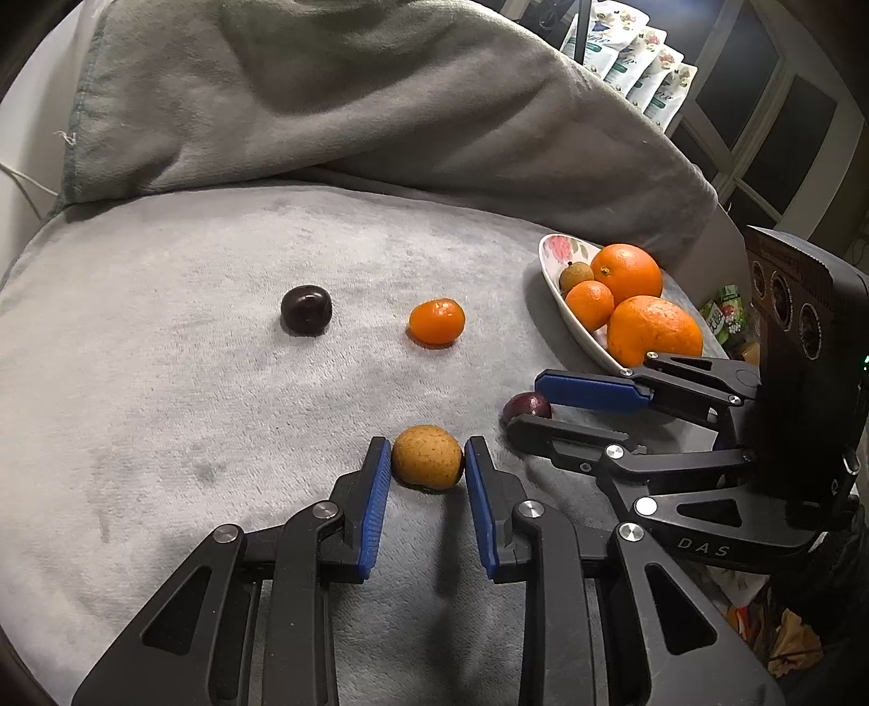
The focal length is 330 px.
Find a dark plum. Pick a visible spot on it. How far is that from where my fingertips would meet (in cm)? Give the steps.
Where the fingertips would meet: pixel (427, 447), depth ≈ 13.1 cm
Dark plum: pixel (306, 307), depth ≈ 14.3 cm
Ahead = object depth - fingertip depth = 14.3 - 13.1 = 1.2 cm
Right of the fingertips ≈ -5.5 cm
Down from the fingertips ≈ -5.9 cm
Total distance = sqrt(ahead^2 + right^2 + down^2) = sqrt(1.2^2 + (-5.5)^2 + (-5.9)^2) = 8.2 cm
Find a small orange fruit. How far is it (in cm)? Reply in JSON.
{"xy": [590, 300], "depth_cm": 20.8}
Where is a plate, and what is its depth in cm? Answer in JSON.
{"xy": [556, 251], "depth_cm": 25.5}
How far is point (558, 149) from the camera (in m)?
0.266
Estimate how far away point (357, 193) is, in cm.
24.9
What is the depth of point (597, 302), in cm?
20.6
